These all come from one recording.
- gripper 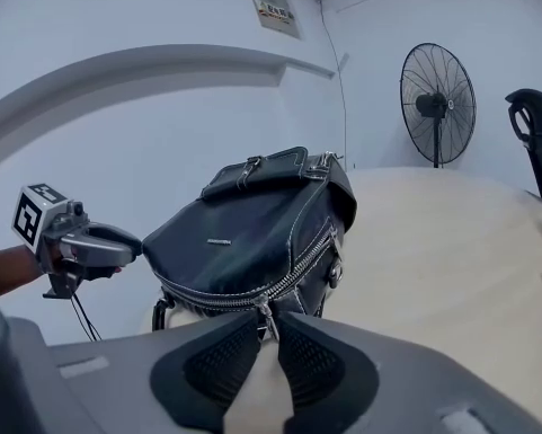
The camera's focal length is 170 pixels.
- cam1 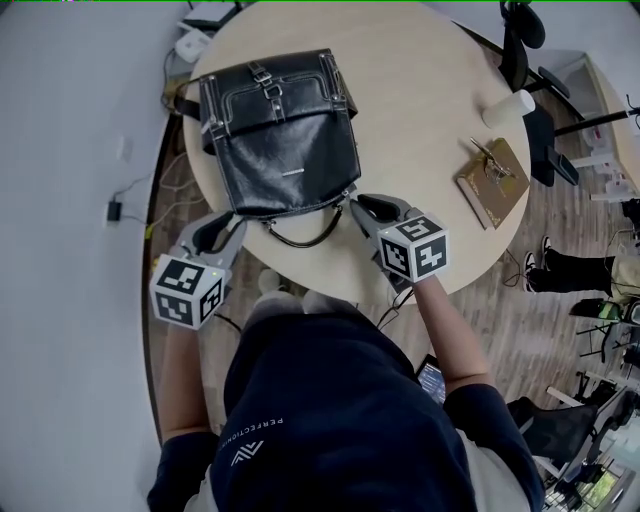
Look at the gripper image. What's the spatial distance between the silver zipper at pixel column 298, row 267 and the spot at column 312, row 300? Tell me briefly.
Approximately 4.0 centimetres.

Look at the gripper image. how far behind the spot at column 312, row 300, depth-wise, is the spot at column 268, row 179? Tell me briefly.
The spot at column 268, row 179 is 8.4 centimetres farther back.

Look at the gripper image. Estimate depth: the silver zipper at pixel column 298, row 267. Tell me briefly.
Maybe 13.6 centimetres.

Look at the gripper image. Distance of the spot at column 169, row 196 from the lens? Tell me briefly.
Somewhere near 72.6 centimetres.

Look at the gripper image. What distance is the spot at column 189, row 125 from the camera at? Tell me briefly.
The depth is 73.8 centimetres.

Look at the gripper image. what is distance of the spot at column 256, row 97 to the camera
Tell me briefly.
Estimated at 96.8 centimetres.

